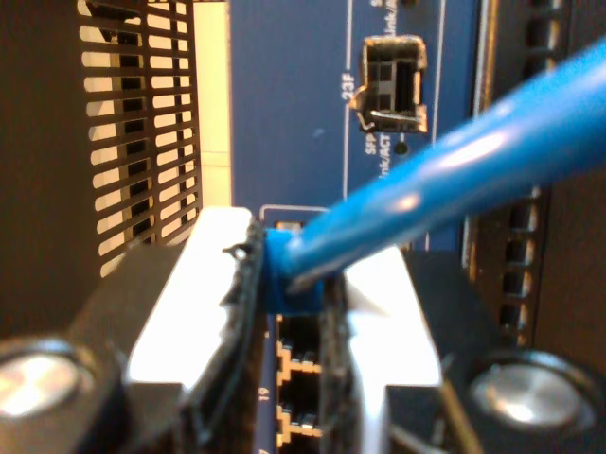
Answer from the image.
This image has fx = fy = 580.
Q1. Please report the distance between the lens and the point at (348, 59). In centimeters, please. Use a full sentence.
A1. In camera coordinates, the point at (348, 59) has a depth of 10.0 centimeters.

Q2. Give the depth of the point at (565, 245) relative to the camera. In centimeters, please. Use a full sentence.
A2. From the viewpoint of this photo, the point at (565, 245) is 9.3 centimeters away.

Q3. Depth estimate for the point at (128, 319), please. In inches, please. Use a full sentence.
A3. The estimated depth of the point at (128, 319) from the camera is 3.0 inches.

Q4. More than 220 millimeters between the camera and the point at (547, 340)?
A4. No.

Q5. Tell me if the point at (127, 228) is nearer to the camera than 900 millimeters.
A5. Yes.

